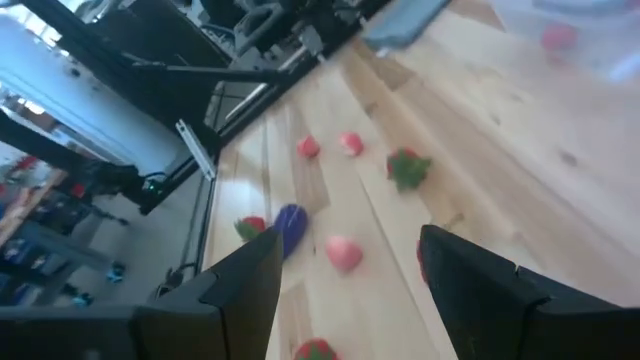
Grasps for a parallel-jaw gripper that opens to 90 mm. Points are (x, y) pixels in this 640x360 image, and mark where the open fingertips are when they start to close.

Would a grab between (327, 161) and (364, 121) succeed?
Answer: No

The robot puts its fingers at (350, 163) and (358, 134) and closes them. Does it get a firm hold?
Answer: Yes

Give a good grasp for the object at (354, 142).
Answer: [[341, 160], [368, 135]]

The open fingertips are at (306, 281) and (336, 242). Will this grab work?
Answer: No

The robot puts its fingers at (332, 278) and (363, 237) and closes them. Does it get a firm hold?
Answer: Yes

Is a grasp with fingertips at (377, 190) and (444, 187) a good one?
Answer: No

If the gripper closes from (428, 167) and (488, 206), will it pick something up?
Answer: No

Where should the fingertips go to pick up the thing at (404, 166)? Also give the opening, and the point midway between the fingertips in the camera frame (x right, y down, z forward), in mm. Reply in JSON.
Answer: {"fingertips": [[389, 192], [439, 154]], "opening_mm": 59, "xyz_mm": [88, -7, 310]}

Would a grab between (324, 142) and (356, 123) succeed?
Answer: No

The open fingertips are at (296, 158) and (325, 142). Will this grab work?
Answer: Yes

